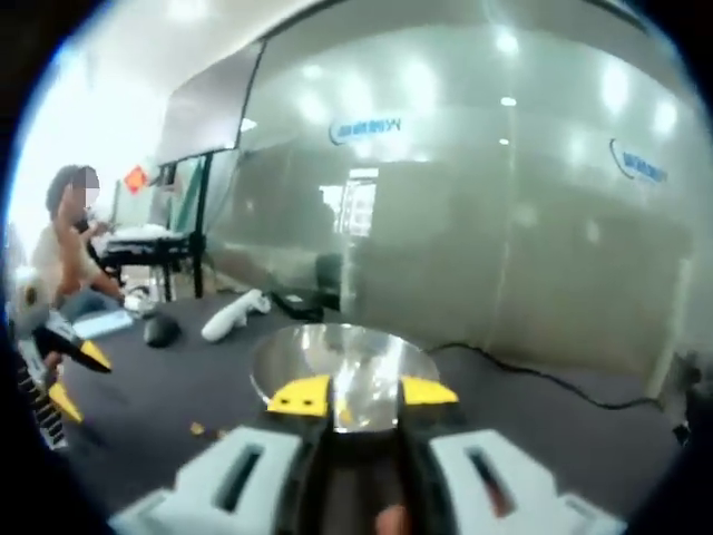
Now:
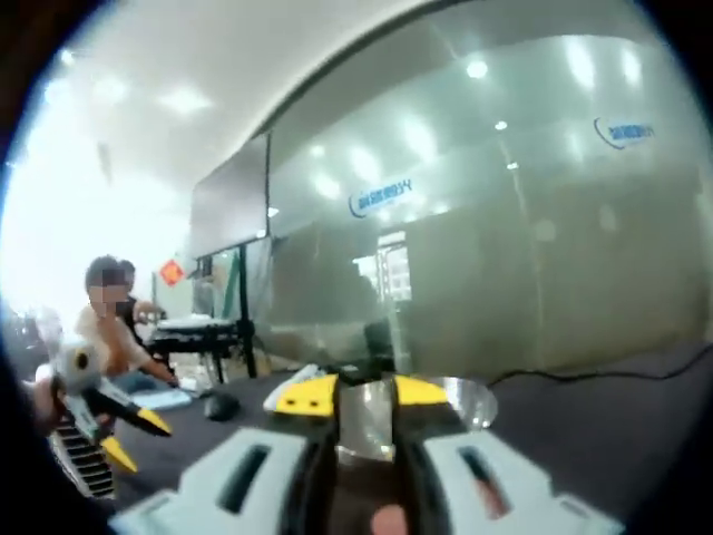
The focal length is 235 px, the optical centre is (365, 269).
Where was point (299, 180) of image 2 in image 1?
[283, 96]
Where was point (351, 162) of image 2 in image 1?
[342, 88]
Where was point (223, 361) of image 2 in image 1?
[172, 276]
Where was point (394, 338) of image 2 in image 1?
[344, 274]
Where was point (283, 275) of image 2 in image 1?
[245, 191]
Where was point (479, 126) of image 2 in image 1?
[486, 92]
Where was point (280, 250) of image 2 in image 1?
[247, 164]
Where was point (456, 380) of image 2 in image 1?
[401, 342]
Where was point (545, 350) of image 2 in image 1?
[492, 329]
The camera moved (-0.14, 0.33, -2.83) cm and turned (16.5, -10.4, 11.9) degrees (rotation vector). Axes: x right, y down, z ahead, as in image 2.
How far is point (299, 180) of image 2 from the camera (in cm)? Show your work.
Same point in image 1: (283, 96)
Lens distortion: too large to triangulate
Depth ≈ 100.7 cm
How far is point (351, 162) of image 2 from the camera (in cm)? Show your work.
Same point in image 1: (342, 88)
Lens distortion: too large to triangulate
Depth ≈ 79.0 cm
